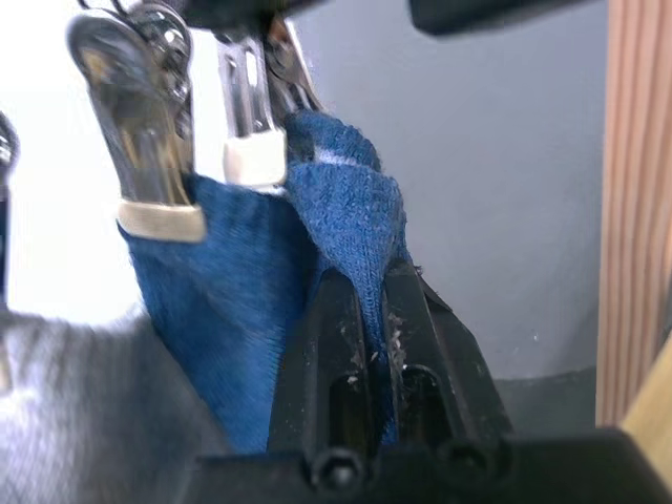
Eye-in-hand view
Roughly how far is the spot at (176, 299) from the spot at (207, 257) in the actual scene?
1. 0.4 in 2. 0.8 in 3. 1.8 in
2. 0.8 in
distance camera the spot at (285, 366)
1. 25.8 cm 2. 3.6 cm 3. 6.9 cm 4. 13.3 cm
3. 6.9 cm
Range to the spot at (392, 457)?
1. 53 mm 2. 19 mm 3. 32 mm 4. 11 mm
1. 53 mm
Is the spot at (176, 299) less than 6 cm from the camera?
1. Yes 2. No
2. No
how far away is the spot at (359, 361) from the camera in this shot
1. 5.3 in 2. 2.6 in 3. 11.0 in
2. 2.6 in
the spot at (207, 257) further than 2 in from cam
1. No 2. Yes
2. Yes
